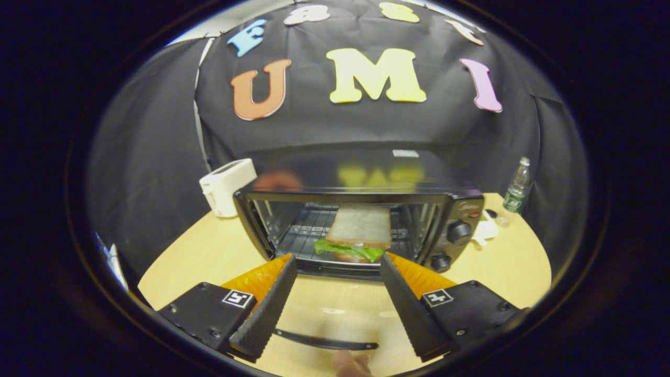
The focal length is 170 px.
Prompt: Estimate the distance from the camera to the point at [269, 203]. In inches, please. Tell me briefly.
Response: 10.3 in, roughly.

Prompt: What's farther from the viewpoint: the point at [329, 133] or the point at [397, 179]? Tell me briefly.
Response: Looks like the point at [329, 133].

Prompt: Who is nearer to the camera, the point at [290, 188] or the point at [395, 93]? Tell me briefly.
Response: The point at [290, 188] is nearer the lens.

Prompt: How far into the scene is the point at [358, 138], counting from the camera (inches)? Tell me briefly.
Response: Roughly 21.4 in.

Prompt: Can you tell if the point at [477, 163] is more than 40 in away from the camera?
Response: no

